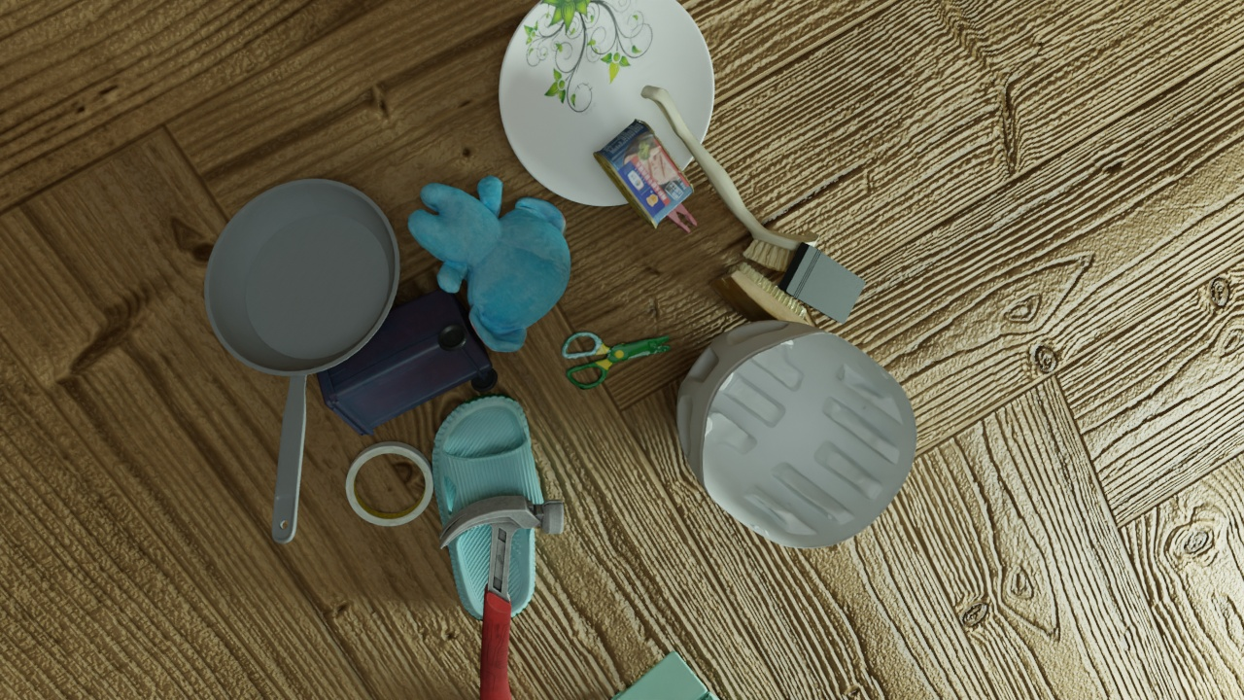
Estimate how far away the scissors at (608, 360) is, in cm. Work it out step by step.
Edges: (561, 347), (670, 347)
Real span across the line of sight ≈ 12.4 cm
Apparent span = 670 - 561 = 109 px
Focal length ≈ 890 px
Depth = focal length × real span / apparent span = 890 × 12.4 / 109 = 101.2 cm
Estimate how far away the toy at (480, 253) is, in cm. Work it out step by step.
Edges: (493, 175), (494, 351)
Real span across the line of sight ≈ 18.0 cm
Apparent span = √((494 - 493)² + (351 - 175)²) = 176 px
Depth = focal length × real span / apparent span = 890 × 18.0 / 176 = 91.0 cm
